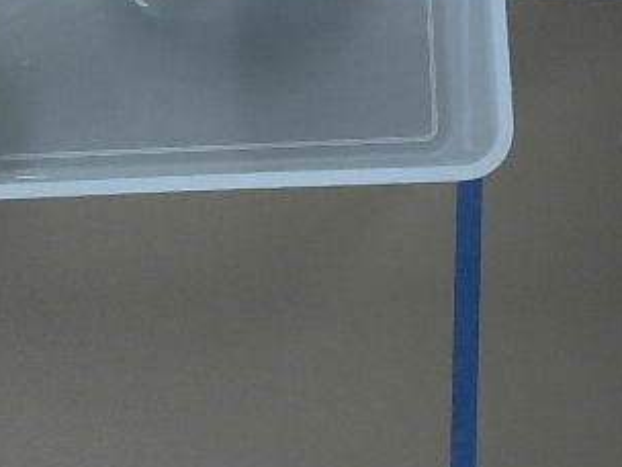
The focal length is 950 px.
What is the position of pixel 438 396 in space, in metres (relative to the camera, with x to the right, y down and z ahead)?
(0.049, 0.062, 0.370)

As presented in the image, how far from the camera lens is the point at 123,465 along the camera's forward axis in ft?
1.247

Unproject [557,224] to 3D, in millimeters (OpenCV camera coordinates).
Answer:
(96, -3, 364)

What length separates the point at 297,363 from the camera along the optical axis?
373mm

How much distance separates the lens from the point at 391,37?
36.5cm

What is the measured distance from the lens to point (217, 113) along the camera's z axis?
0.371 m

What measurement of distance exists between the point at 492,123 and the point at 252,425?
0.163m

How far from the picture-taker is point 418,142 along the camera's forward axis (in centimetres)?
36.6

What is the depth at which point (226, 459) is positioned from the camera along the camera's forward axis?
0.377 metres

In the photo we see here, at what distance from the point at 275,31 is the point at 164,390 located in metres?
0.144

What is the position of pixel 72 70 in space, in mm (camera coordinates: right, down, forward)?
(-92, -63, 375)

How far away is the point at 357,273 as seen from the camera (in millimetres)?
370

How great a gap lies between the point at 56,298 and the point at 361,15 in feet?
0.523

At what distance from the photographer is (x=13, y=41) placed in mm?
376

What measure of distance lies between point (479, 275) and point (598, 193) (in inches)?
2.21

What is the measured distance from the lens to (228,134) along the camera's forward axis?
1.218ft

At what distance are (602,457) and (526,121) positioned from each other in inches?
5.21
